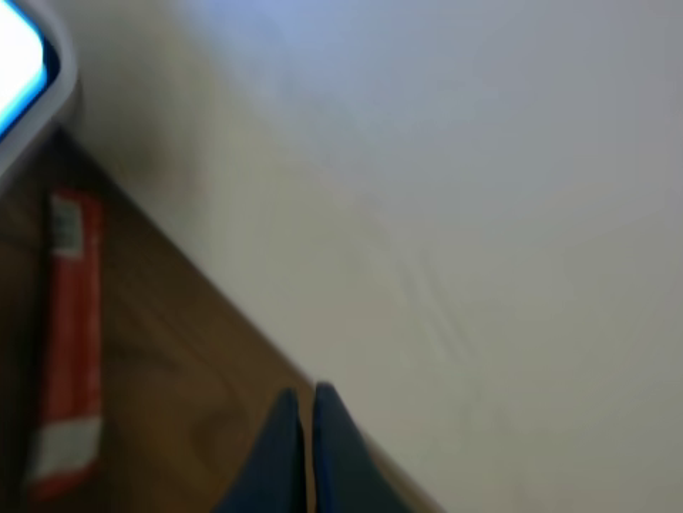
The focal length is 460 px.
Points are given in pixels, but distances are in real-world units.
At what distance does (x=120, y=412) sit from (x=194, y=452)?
0.07 meters

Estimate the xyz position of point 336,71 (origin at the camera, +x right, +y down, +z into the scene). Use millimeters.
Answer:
(-3, -80, 200)

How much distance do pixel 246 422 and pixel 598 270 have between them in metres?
0.27

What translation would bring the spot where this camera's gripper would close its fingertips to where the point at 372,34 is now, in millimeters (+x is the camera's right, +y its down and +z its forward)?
(22, -122, 90)

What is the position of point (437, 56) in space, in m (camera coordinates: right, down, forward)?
(0.038, -0.079, 0.186)

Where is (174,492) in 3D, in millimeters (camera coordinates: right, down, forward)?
(-109, 153, 290)

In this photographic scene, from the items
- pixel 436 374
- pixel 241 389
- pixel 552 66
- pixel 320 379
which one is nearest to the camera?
pixel 552 66

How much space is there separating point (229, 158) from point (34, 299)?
131mm

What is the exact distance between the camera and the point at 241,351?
369 mm

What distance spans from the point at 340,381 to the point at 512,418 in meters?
0.15

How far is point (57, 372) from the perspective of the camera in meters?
0.23

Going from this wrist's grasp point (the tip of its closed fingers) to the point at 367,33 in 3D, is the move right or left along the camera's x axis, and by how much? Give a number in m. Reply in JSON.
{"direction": "right", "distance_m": 0.020}

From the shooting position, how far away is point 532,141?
207 mm

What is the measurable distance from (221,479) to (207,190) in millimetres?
208

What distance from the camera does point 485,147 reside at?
8.46 inches

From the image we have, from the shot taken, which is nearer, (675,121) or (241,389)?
(675,121)

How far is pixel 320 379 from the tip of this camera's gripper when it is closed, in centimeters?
35.7

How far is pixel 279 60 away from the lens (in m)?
0.20

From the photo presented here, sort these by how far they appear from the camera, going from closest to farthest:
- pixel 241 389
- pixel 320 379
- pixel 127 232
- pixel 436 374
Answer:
pixel 127 232, pixel 241 389, pixel 436 374, pixel 320 379

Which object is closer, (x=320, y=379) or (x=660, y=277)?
(x=660, y=277)

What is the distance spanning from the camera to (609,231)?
0.24m

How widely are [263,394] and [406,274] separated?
171 mm

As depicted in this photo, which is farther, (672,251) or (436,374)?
(436,374)

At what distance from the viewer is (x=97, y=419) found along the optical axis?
25.4cm

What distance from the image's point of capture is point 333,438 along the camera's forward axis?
0.234 ft

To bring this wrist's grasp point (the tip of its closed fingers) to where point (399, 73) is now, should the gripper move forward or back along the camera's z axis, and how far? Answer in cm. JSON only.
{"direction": "forward", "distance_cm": 10.1}

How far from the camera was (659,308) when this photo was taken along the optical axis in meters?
0.27
